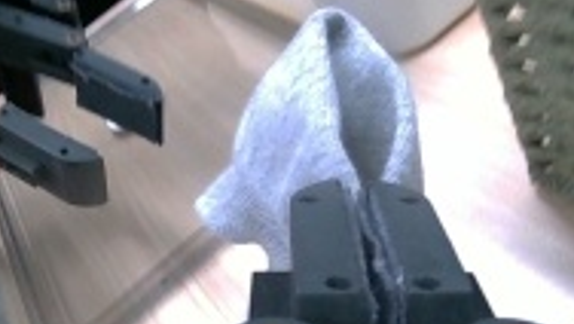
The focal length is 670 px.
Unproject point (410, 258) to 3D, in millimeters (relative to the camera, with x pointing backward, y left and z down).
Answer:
(-86, -16, 13)

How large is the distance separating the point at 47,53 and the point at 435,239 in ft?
0.65

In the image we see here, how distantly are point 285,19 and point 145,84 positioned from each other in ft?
0.58

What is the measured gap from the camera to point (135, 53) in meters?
0.47

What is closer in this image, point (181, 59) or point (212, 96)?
point (212, 96)

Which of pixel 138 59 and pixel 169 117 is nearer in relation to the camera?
pixel 169 117

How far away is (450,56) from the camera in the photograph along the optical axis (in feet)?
1.00

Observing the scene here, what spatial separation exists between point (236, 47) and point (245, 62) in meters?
0.02

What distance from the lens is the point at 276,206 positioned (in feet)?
0.51

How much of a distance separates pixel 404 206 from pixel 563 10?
0.09m

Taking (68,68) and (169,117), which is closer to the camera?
(68,68)

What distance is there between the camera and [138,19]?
510mm

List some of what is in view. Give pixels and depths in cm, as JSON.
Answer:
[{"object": "grey sock", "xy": [322, 117], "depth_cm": 13.6}]

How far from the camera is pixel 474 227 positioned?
23.2 cm

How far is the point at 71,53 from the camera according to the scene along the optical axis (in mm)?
242

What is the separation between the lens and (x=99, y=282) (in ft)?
1.01

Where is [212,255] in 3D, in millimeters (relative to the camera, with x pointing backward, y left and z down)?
(-285, 32, 40)

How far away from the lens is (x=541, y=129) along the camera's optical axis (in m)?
0.20
